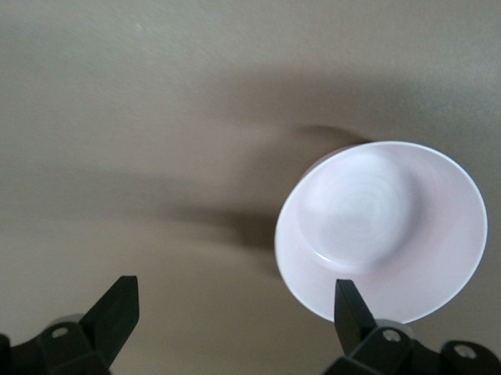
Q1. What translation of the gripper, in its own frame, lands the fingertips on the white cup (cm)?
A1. Right 10.1 cm, up 2.5 cm and forward 7.4 cm

